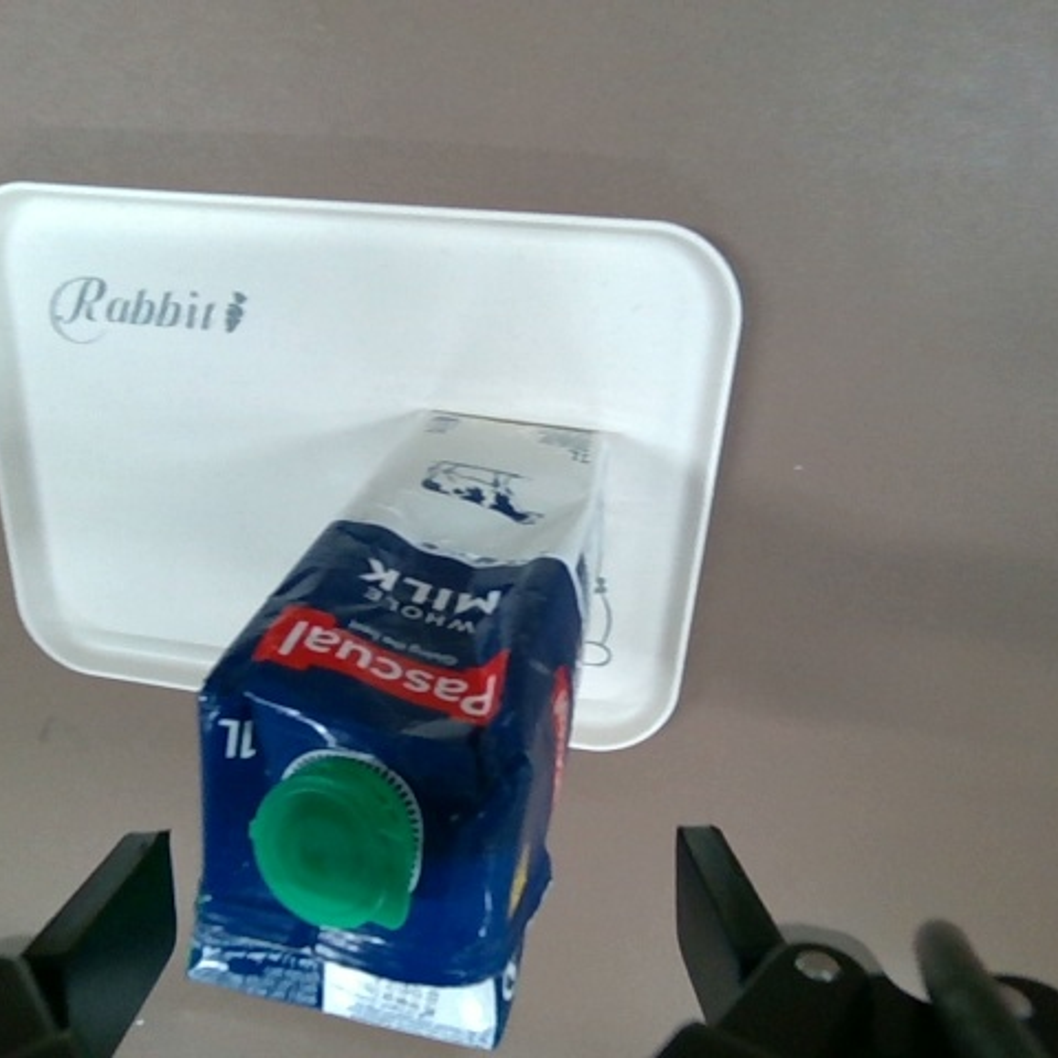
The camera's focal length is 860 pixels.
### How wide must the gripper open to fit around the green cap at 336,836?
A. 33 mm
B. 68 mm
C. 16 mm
A

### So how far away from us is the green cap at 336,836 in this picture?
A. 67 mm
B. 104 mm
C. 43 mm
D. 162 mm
D

